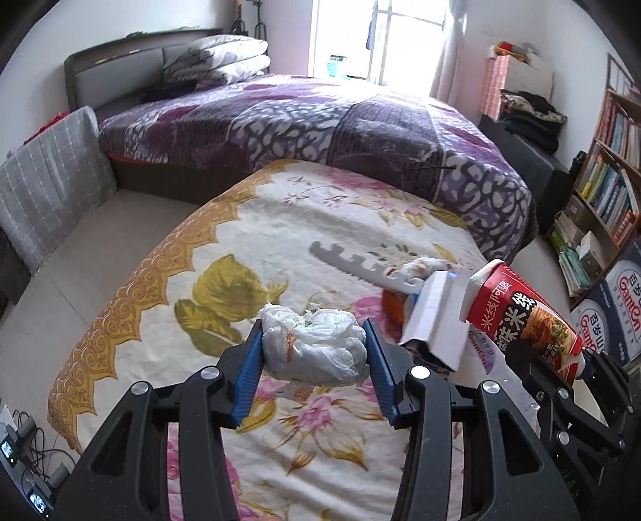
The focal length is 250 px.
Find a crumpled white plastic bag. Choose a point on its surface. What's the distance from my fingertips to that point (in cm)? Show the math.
Where the fingertips would meet: at (315, 330), depth ≈ 13.1 cm
Crumpled white plastic bag: at (316, 344), depth ≈ 9.3 cm
Ahead = object depth − fingertip depth = 9.3 − 13.1 = -3.8 cm
Right of the fingertips ≈ 0.1 cm
Down from the fingertips ≈ -0.4 cm
Distance = √(ahead² + right² + down²) = √((-3.8)² + 0.1² + (-0.4)²) = 3.8 cm
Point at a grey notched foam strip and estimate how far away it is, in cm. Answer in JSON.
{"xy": [353, 264], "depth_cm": 29.0}
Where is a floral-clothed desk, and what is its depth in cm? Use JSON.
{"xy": [224, 288], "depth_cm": 29.8}
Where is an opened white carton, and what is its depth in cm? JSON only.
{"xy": [436, 316], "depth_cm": 21.9}
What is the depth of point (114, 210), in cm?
83.3
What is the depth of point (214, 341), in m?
0.25
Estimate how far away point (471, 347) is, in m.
0.26
